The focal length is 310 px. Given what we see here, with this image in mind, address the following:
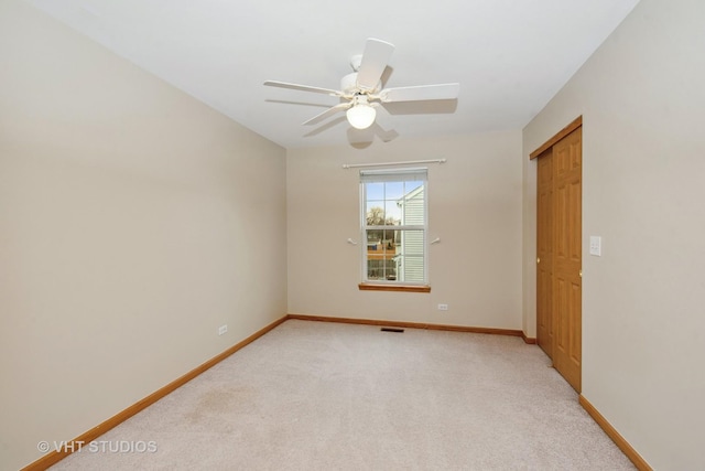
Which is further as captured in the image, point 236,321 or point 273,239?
point 273,239

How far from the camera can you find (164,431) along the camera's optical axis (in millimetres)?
2004

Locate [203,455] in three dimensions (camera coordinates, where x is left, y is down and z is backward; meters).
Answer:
(0.86, 1.26, -1.80)

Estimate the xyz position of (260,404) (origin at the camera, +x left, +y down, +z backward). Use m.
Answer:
(0.68, 1.25, -2.31)

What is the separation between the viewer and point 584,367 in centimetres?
226

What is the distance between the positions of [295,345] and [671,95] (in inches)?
137

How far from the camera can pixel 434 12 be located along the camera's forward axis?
1.69 m

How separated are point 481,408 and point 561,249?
1.53 meters

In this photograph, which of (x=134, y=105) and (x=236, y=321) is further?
(x=236, y=321)

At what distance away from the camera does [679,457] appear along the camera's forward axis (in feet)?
4.64

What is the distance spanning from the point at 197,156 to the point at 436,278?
3.03 metres

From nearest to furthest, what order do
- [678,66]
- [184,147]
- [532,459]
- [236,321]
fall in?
[678,66] < [532,459] < [184,147] < [236,321]

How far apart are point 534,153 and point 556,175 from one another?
1.83 feet

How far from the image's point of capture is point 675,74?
1.42 m

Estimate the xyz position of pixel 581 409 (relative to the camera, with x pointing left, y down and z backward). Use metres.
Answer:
(-1.63, 1.24, -2.22)

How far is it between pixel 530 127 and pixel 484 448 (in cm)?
314

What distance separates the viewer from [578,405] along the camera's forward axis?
2275 millimetres

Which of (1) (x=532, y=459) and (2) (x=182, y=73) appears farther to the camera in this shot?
(2) (x=182, y=73)

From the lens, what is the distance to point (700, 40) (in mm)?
1301

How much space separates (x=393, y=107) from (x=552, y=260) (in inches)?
82.7

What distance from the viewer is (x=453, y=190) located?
12.9ft

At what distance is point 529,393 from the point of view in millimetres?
2457

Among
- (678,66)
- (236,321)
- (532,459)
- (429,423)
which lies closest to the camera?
(678,66)
